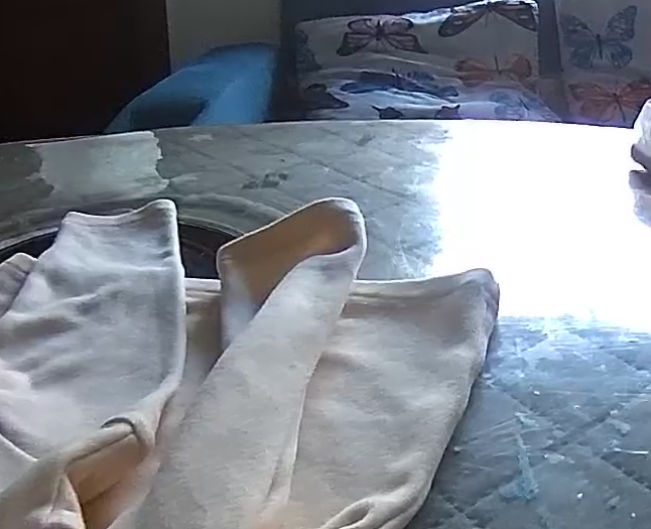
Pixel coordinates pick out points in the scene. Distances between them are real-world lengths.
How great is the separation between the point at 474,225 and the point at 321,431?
0.729ft

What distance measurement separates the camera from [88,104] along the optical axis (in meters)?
2.414

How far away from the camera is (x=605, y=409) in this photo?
10.78 inches

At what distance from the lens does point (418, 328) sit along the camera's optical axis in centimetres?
32.1

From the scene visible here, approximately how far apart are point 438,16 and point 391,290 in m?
1.638

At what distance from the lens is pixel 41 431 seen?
27.4 centimetres

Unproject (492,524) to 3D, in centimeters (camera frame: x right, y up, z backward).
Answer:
(5.2, -8.2, -22.4)

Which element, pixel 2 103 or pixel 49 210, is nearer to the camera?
pixel 49 210

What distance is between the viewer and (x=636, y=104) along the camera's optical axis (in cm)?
175.1

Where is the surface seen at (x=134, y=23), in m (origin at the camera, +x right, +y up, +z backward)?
(-0.629, 0.784, -2.294)

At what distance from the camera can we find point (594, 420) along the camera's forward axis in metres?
0.269

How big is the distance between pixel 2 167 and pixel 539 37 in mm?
1508

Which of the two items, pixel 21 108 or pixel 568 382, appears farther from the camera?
pixel 21 108

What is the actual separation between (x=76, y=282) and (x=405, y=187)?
0.743 feet

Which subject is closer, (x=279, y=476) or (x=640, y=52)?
(x=279, y=476)

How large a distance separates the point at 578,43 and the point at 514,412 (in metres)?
1.741

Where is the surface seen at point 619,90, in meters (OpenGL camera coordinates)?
(0.723, 0.468, -1.787)

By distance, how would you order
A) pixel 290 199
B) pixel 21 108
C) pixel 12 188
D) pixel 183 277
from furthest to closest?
1. pixel 21 108
2. pixel 12 188
3. pixel 290 199
4. pixel 183 277

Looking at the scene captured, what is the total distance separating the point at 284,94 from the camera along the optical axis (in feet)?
6.224

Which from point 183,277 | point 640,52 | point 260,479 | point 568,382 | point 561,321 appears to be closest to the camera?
point 260,479

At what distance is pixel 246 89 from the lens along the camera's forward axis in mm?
1638

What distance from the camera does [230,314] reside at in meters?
0.338

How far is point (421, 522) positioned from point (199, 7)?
6.908ft
